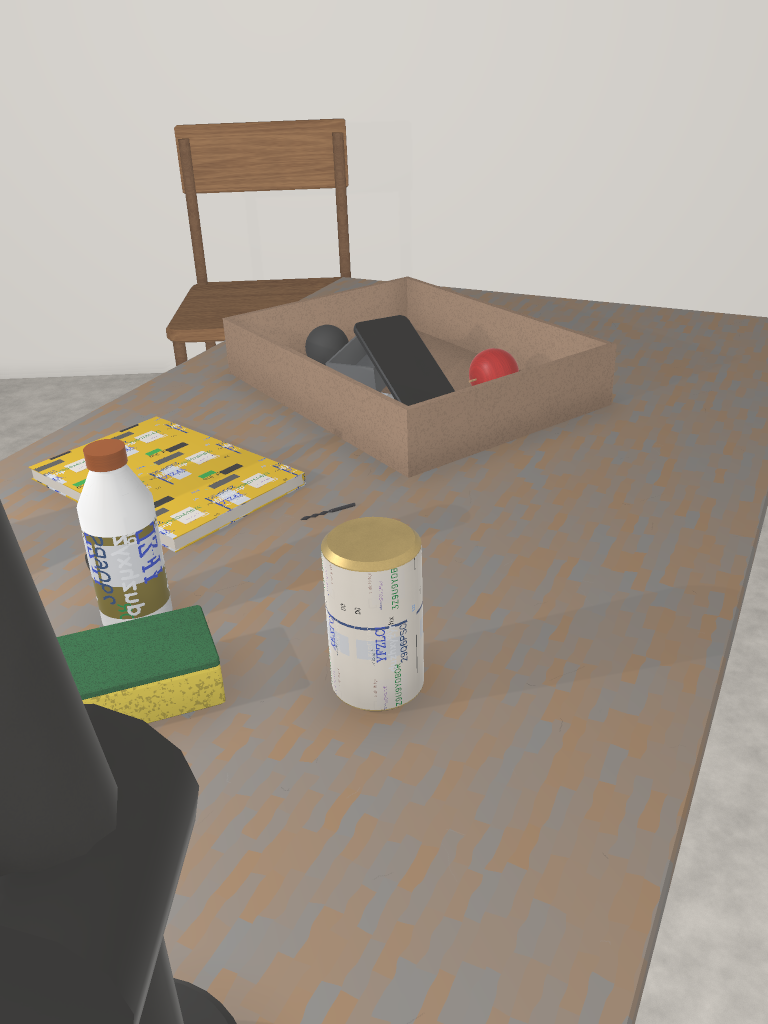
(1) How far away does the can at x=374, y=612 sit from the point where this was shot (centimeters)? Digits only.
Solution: 59.5
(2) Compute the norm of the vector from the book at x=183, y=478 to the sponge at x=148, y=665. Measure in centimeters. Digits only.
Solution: 33.7
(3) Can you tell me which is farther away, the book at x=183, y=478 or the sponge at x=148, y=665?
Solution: book
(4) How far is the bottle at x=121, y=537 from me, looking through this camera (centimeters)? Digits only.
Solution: 68.7
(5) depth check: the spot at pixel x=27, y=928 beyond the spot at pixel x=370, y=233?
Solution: nope
